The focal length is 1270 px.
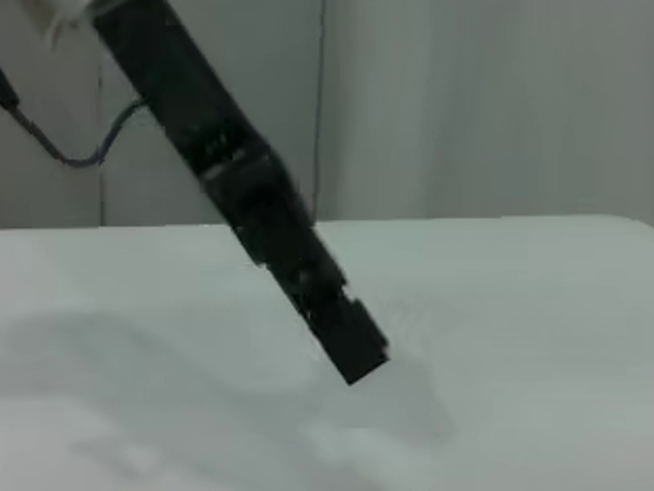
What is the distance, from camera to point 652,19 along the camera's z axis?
3.517 ft

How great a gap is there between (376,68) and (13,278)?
1.251m

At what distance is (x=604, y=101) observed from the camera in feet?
3.825

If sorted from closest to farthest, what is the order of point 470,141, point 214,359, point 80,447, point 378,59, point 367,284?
point 80,447 → point 214,359 → point 367,284 → point 470,141 → point 378,59

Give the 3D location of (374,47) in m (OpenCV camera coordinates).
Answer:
(0.071, -0.298, 1.910)

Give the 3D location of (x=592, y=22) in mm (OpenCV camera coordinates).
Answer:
(248, -209, 1184)

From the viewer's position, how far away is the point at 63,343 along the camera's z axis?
2.121 ft

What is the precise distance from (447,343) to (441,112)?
98.1cm

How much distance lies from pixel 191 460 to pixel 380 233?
1.054 feet

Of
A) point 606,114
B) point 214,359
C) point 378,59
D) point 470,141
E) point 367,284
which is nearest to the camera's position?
point 214,359

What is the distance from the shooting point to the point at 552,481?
54.7 cm

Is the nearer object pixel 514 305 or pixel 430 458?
pixel 430 458

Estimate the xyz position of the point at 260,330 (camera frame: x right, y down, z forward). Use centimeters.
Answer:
(-3.5, 4.5, 67.6)

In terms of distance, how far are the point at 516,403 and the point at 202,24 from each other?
1726mm

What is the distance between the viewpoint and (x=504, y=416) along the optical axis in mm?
599

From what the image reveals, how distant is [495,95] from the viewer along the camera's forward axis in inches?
56.47

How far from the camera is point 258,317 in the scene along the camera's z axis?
0.691 meters

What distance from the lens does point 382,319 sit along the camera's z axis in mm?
698

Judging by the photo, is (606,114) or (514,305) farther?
(606,114)

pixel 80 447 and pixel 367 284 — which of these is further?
pixel 367 284

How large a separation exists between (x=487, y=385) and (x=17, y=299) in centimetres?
25.8

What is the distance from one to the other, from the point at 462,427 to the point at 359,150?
1462 mm

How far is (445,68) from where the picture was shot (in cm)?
160.1
